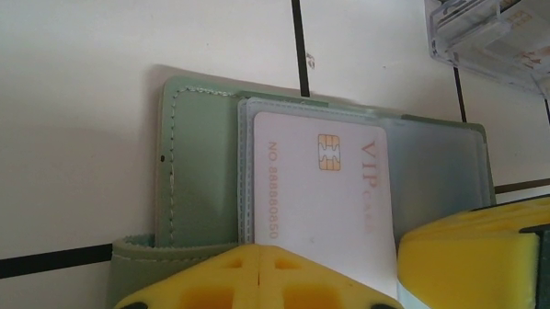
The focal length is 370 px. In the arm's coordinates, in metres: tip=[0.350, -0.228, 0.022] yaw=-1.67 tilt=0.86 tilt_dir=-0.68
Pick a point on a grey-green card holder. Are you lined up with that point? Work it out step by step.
Grey-green card holder: pixel (201, 175)
Where the gripper would land if lowered vertically: (234, 258)
Gap right in the picture ≈ -0.012 m
Gap up in the picture ≈ 0.023 m
Picture right, in the arm's axes = (cos(yaw), sin(yaw)) = (cos(-1.67), sin(-1.67)) = (-0.099, -0.995)
Picture up, in the arm's axes = (-sin(yaw), cos(yaw)) = (0.995, -0.099)
Move = gap right × picture right + gap up × picture up = -0.012 × (-0.099, -0.995) + 0.023 × (0.995, -0.099) = (0.024, 0.010) m
New position = tip + move = (0.350, -0.228) + (0.024, 0.010) = (0.374, -0.218) m
Distance to move = √(0.024² + 0.010²) = 0.026 m
Lined up (within 0.02 m)? 0.026 ≥ 0.02, so no
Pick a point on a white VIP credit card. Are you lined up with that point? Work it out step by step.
White VIP credit card: pixel (325, 194)
Where the gripper would land if lowered vertically: (234, 258)
Gap right in the picture ≈ 0.025 m
Gap up in the picture ≈ 0.019 m
Picture right, in the arm's axes = (cos(yaw), sin(yaw)) = (cos(-1.67), sin(-1.67)) = (-0.099, -0.995)
Picture up, in the arm's axes = (-sin(yaw), cos(yaw)) = (0.995, -0.099)
Move = gap right × picture right + gap up × picture up = 0.025 × (-0.099, -0.995) + 0.019 × (0.995, -0.099) = (0.016, -0.027) m
New position = tip + move = (0.350, -0.228) + (0.016, -0.027) = (0.366, -0.255) m
Distance to move = √(0.016² + (-0.027)²) = 0.031 m
Lined up (within 0.02 m)? 0.031 ≥ 0.02, so no
